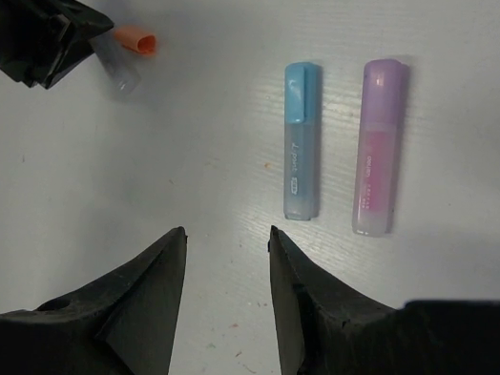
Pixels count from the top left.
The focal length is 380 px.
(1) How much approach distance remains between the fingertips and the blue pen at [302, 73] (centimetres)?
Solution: 15.5 centimetres
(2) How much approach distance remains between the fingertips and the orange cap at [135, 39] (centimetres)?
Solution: 25.1 centimetres
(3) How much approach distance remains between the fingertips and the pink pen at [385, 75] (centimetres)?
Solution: 13.0 centimetres
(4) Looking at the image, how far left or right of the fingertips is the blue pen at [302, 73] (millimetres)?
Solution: 49 millimetres right
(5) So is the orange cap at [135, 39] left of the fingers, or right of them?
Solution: Left
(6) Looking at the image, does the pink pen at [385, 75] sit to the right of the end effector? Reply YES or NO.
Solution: YES
